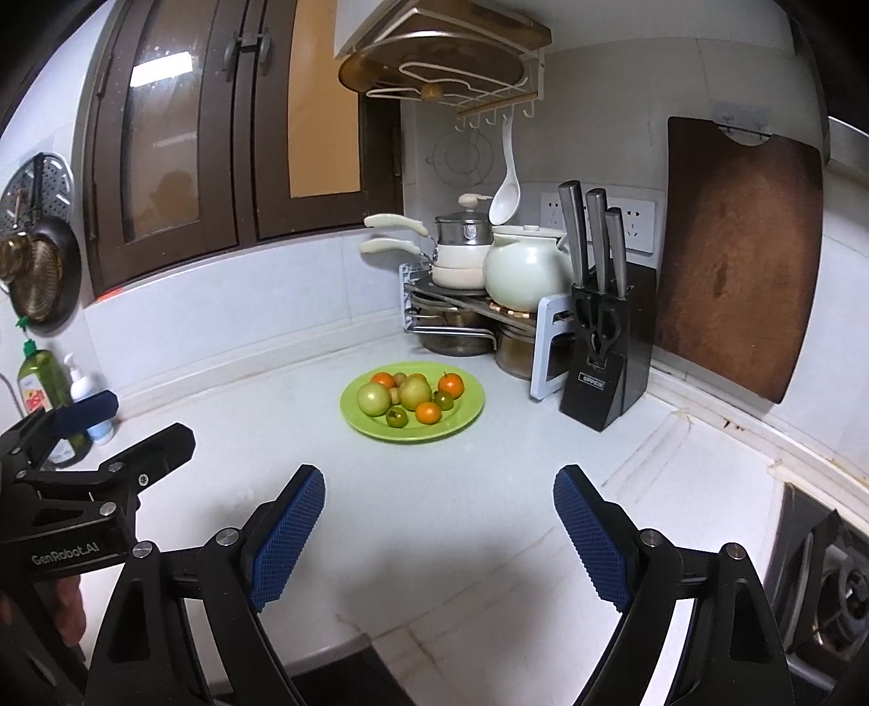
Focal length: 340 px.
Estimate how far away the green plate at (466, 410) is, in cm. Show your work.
Actual size ≈ 22.0 cm
Edges: (340, 401), (484, 401)
Apparent size = 484 − 340 = 144 px
Depth = focal length × actual size ÷ apparent size = 340 × 22.0 ÷ 144 = 51.9 cm
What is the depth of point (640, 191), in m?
0.429
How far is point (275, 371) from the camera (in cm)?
63.9
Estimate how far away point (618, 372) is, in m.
0.403
